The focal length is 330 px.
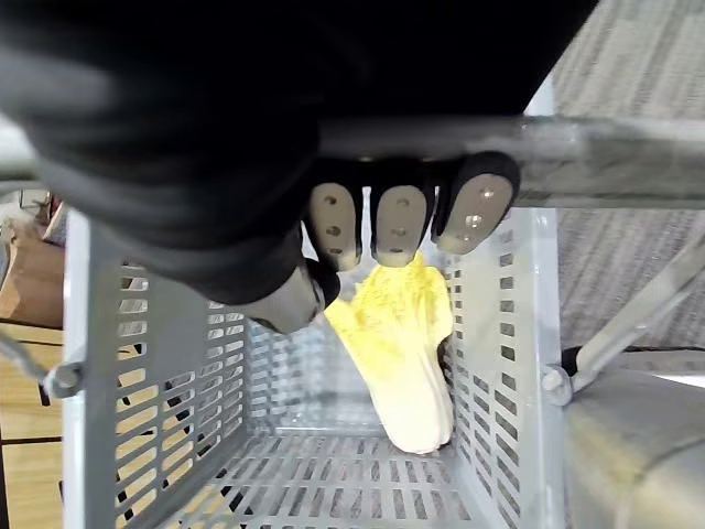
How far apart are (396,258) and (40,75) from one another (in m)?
0.085

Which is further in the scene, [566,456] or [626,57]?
[626,57]

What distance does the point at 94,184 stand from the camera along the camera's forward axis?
1.86 inches

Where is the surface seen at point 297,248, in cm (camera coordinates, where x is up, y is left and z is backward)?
(0.7, 1.1, -7.9)

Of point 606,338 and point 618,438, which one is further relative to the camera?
point 606,338

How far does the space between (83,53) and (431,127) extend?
0.056 m

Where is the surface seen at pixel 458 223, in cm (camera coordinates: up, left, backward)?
(1.4, -2.9, -8.5)

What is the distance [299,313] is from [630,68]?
0.252 metres

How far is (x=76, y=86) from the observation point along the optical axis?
0.123 ft

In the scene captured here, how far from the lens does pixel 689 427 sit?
7.5 centimetres

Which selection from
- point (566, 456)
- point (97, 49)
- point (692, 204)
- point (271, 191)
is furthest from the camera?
point (566, 456)

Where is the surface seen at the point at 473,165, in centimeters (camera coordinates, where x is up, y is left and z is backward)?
(2.3, -2.7, -6.8)

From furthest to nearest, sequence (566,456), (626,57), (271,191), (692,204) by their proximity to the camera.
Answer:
1. (626,57)
2. (566,456)
3. (692,204)
4. (271,191)

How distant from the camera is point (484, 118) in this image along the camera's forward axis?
67mm

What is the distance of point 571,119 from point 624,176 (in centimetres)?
1.9

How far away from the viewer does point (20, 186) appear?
0.270 ft

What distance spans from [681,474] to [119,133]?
0.372ft

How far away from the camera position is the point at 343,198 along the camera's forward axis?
7.6 cm

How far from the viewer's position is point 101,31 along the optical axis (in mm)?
34

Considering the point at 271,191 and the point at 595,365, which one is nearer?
the point at 271,191

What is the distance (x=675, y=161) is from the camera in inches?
2.71

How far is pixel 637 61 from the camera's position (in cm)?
19.5
